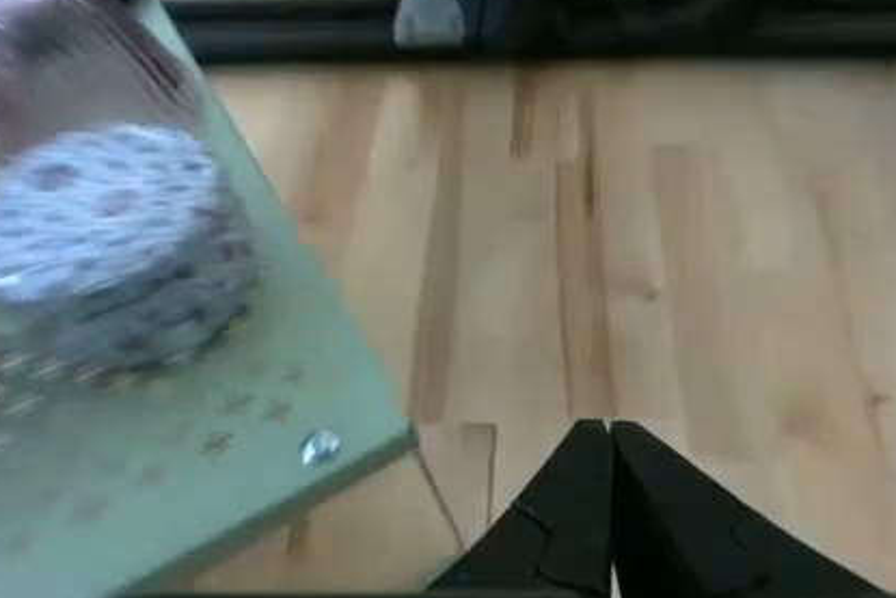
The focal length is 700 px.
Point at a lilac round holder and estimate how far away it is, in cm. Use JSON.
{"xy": [111, 247], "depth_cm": 15.9}
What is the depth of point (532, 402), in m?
0.337
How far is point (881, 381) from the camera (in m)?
0.341
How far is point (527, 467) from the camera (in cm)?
31.7
